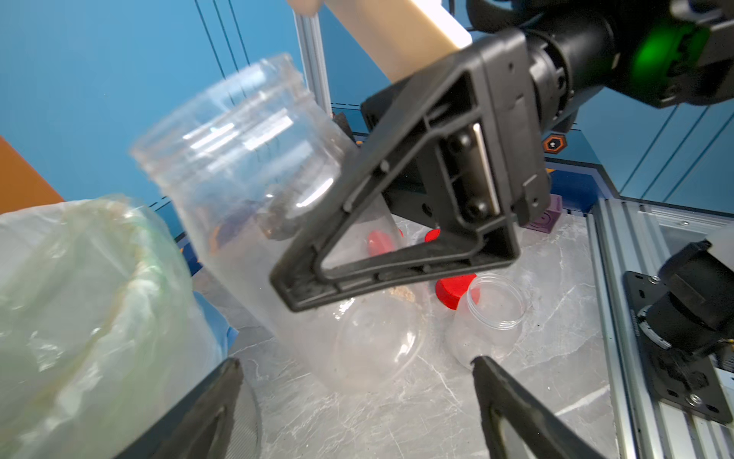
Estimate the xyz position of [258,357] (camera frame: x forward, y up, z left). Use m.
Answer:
(0.404, -0.195, 0.159)

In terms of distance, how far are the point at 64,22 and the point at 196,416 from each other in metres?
0.511

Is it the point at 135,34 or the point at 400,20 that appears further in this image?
the point at 135,34

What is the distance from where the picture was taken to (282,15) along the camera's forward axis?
609 millimetres

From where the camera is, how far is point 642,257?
46.8 centimetres

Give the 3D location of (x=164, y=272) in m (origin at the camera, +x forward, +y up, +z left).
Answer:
(0.169, -0.029, 0.128)

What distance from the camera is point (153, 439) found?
59 millimetres

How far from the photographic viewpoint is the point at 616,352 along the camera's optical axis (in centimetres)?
36.5

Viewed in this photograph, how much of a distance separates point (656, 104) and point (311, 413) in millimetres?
420

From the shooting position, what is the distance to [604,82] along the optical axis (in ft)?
0.446

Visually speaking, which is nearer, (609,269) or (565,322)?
(565,322)

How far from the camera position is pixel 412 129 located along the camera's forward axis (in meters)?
0.073

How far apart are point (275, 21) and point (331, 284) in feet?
2.345

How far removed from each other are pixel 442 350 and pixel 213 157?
0.403m

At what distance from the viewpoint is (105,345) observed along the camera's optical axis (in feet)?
0.411

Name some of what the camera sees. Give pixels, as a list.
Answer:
- jar (258, 179)

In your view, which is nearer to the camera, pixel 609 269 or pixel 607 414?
pixel 607 414

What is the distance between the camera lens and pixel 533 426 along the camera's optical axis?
0.066m
